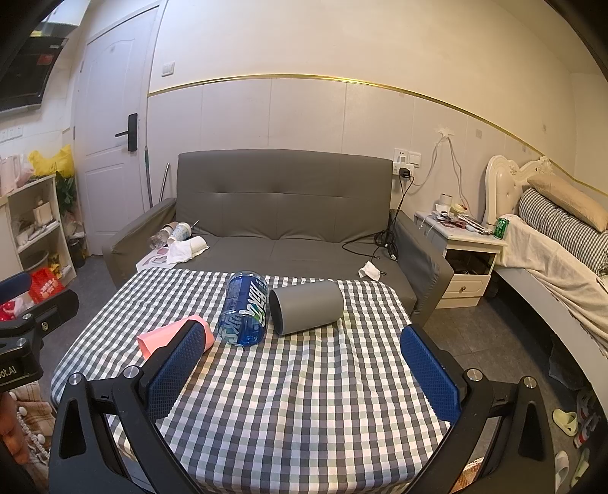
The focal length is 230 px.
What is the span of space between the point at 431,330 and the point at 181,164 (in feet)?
5.336

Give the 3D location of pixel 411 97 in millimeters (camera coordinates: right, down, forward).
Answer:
(612, -897, 1008)

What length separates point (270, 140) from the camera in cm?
115.0

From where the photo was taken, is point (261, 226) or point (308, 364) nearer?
point (308, 364)

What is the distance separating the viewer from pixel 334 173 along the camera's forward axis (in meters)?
1.127

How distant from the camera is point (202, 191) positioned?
3.775ft

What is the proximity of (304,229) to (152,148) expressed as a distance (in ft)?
3.609

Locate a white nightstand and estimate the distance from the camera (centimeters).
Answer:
(466, 258), 128.3 centimeters

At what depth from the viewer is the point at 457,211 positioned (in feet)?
3.971

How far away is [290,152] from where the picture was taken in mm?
1111

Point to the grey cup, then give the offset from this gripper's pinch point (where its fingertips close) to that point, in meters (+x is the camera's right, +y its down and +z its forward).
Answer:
[306, 307], offset (0.002, 0.037, 0.202)

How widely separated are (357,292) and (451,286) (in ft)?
3.255

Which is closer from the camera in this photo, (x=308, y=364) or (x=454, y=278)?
(x=308, y=364)

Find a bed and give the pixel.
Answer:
(562,243)

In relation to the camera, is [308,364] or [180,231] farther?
[180,231]

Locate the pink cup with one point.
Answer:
[167, 334]

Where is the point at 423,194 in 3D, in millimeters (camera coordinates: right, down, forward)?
(727, -370, 1264)

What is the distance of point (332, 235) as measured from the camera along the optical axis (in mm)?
1203

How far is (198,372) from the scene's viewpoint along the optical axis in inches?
10.40

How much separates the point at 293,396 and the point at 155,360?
227mm

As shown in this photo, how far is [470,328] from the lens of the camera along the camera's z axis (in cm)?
104.6
